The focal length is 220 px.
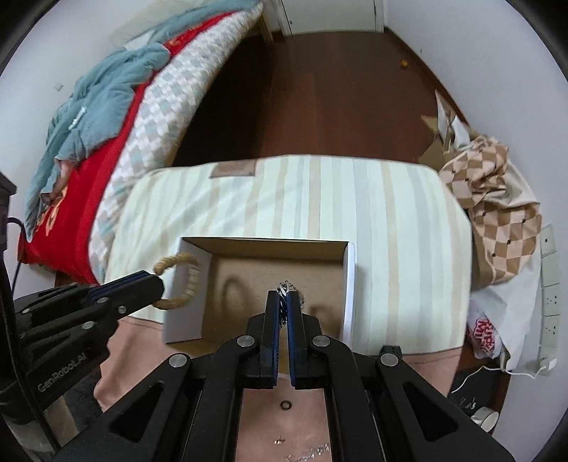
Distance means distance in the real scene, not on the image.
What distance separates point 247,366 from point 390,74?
1.531m

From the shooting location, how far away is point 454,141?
0.500 metres

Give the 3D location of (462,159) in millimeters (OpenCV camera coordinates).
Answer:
(507, -231, 428)

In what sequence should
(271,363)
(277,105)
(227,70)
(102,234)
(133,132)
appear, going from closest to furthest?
1. (271,363)
2. (102,234)
3. (133,132)
4. (277,105)
5. (227,70)

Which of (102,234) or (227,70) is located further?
(227,70)

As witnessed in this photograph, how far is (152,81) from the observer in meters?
0.502

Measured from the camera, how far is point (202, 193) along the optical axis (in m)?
0.319

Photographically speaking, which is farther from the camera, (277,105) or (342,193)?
(277,105)

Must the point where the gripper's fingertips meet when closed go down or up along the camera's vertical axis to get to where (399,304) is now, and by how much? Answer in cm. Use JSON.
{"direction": "down", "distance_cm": 3.5}

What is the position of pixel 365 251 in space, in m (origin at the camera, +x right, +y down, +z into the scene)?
(0.097, 0.012, 0.245)

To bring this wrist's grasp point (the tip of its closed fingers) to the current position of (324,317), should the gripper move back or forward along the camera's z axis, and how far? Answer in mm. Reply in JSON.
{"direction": "forward", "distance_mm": 104}

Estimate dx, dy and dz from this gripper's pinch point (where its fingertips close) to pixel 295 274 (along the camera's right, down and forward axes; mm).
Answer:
(14, 2, 125)

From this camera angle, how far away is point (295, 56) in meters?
1.169

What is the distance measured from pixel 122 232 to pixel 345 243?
405 millimetres

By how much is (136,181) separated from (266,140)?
2.236 feet

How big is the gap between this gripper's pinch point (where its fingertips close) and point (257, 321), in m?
0.033

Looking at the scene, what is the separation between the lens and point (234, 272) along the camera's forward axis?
0.272 meters

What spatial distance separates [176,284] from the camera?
0.216 metres

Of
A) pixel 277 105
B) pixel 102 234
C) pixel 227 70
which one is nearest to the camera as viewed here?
pixel 102 234

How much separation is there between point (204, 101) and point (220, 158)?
0.631m

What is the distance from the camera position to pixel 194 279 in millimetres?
233

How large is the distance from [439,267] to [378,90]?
45.57 inches

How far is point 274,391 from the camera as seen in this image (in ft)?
0.715

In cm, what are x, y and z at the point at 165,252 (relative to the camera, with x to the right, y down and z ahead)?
(-18.2, 1.7, 30.6)

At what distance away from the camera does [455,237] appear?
212 mm

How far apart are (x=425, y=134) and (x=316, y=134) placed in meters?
0.534

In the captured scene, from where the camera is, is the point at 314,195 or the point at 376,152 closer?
the point at 314,195
